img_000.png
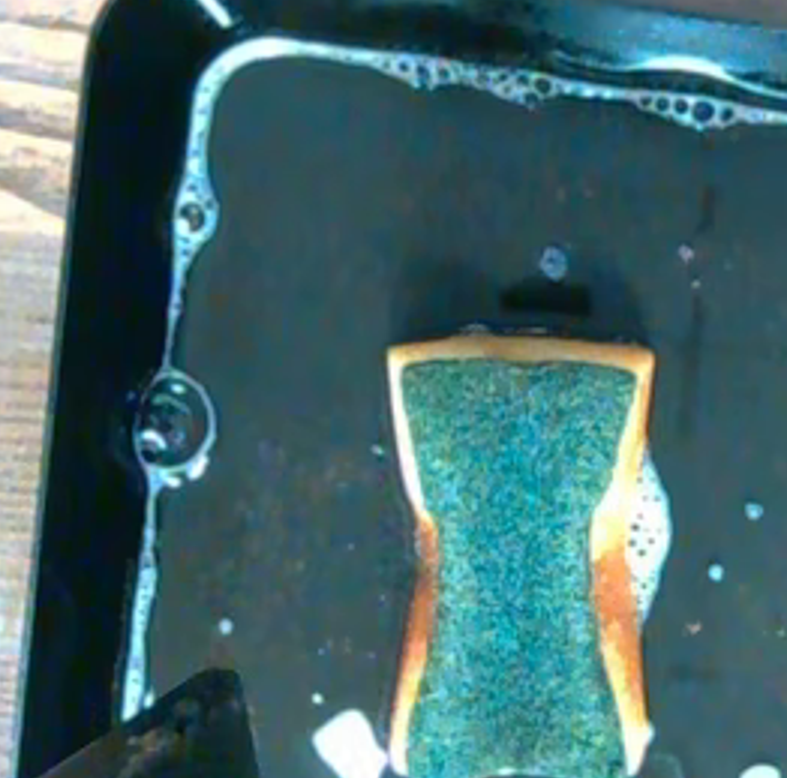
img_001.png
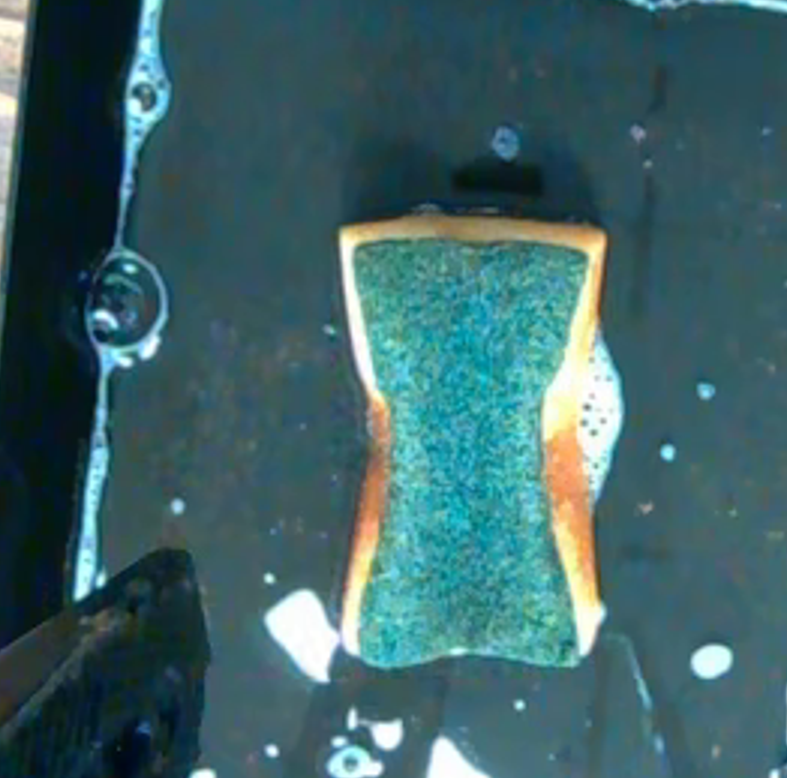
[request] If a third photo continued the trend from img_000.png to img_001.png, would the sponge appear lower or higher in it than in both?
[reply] Higher
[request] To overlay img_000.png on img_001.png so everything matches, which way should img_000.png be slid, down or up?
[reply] Up
